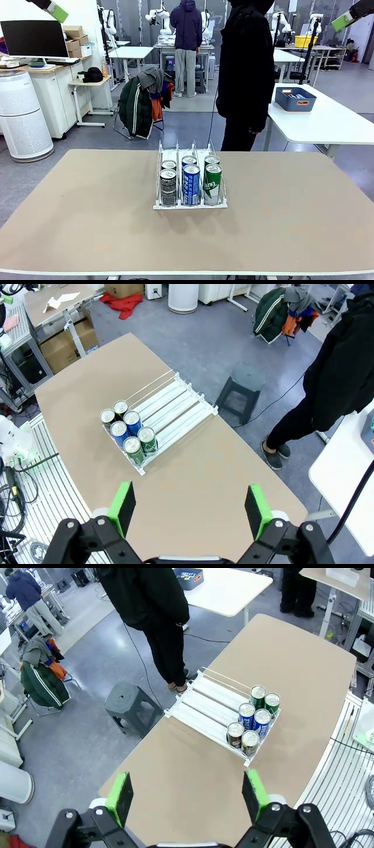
(1) Quick one: the grey stool seen at (131, 705) or the dispenser seen at (201, 699), which is farther out from the camera?
A) the dispenser
B) the grey stool
Solution: B
(2) Tell me how far into the scene point (209, 819) sits, measured from the camera.
A) 292 cm
B) 633 cm
C) 62 cm
D) 134 cm
Solution: C
(3) What's the distance to point (43, 733) from the camera position?
A) 212 cm
B) 432 cm
Solution: A
